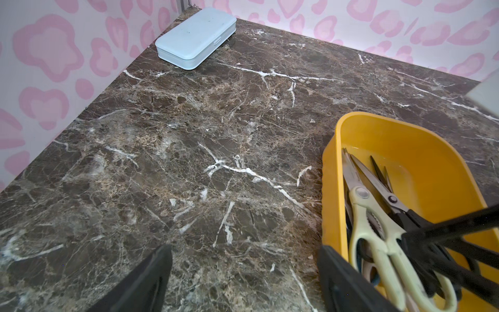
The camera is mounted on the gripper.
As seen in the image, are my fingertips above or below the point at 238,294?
Above.

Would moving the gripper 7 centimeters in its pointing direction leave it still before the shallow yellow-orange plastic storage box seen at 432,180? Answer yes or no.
Yes.

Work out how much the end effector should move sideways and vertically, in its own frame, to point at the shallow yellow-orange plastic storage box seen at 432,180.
Right by 26.1 centimeters; down by 5.0 centimeters.

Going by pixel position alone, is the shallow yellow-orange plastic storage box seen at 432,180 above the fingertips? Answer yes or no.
Yes.

